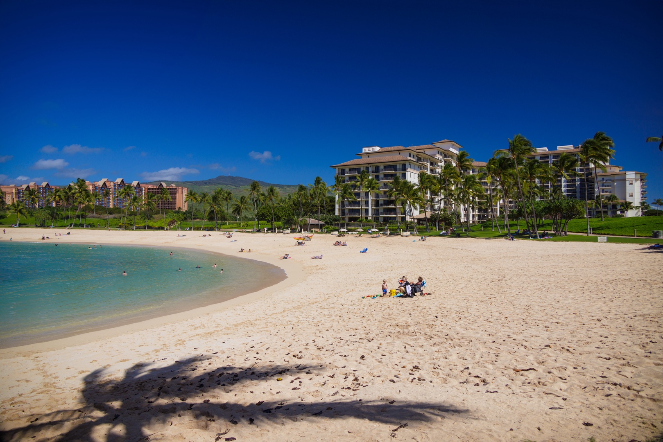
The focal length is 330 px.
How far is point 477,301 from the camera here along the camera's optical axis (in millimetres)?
12039

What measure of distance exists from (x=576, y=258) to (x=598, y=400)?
2038 centimetres

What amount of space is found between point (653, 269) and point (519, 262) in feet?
21.7

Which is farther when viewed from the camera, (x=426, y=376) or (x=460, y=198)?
(x=460, y=198)

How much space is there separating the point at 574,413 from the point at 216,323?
10.2 m

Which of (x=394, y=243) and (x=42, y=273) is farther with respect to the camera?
(x=394, y=243)

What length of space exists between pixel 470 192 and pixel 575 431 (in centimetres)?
5362

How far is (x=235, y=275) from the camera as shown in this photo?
81.4ft

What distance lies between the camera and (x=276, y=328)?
405 inches

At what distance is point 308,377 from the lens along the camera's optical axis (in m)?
6.40

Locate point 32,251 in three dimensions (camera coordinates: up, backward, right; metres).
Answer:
(-4.10, -44.53, -40.65)

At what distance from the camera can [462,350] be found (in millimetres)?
7367

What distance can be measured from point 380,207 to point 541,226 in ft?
109

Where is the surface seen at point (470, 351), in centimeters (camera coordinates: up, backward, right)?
(-291, -730, 310)

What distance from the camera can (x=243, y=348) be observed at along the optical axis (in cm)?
852

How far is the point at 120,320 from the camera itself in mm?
13078

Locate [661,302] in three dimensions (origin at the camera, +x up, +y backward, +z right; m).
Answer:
(-2.53, -10.19, 10.27)

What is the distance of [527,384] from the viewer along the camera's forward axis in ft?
18.6

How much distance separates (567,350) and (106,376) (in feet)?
32.5

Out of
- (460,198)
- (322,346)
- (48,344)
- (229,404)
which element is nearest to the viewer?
(229,404)

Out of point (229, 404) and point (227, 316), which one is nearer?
point (229, 404)

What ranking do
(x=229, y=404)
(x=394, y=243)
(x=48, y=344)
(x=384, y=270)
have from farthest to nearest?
(x=394, y=243) → (x=384, y=270) → (x=48, y=344) → (x=229, y=404)

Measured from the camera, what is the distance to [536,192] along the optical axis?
6391 centimetres
